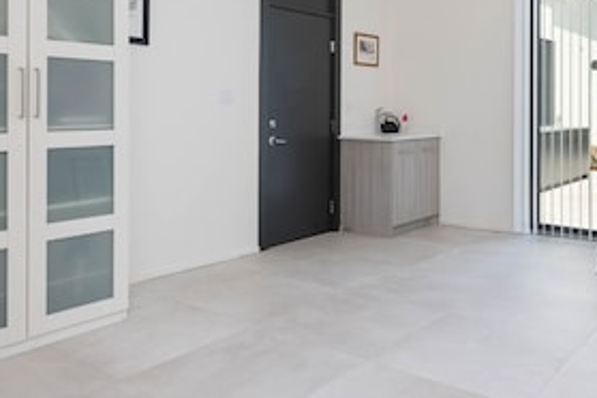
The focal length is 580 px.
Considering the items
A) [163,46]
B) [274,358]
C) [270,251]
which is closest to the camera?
[274,358]

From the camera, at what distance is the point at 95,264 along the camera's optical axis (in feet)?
11.2

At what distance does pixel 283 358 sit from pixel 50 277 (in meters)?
1.26

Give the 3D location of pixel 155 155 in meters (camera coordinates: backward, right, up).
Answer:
(-4.16, -0.93, 0.33)

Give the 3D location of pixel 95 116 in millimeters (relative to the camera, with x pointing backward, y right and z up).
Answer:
(-3301, -1050, 463)

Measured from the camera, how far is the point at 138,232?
13.5 ft

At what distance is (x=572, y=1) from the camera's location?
4.55m

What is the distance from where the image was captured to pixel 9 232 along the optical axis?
3079 millimetres

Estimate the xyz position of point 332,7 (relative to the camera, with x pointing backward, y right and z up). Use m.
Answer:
(-5.24, 0.33, 1.78)

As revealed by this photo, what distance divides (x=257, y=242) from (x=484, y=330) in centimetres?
229

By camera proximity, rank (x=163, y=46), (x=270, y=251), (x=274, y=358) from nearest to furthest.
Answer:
(x=274, y=358)
(x=163, y=46)
(x=270, y=251)

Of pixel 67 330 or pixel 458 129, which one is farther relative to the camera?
pixel 458 129

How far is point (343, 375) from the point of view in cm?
269

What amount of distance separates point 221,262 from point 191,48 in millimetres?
1597

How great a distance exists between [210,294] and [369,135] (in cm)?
239

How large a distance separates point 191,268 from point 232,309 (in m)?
0.96

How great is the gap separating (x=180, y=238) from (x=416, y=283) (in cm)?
168

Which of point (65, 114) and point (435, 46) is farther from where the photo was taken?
point (435, 46)

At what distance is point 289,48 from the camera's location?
196 inches

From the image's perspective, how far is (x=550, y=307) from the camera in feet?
10.9

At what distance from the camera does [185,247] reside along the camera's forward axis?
4.43 metres

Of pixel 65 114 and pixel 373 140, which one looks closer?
pixel 65 114

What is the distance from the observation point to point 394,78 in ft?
19.1
